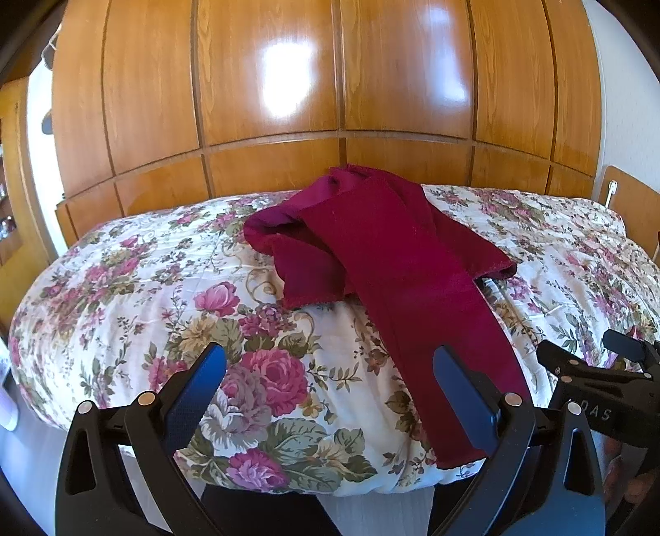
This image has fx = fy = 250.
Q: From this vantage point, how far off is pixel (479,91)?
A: The camera sees pixel (479,91) at a depth of 49.0cm.
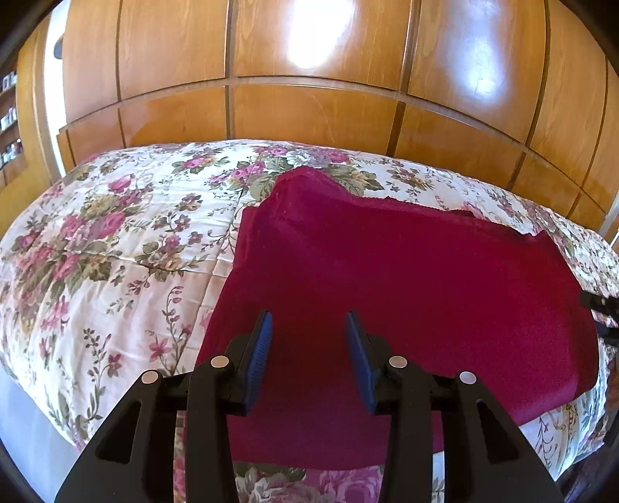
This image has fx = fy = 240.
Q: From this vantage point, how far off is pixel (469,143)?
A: The camera sees pixel (469,143) at a depth of 43.5cm.
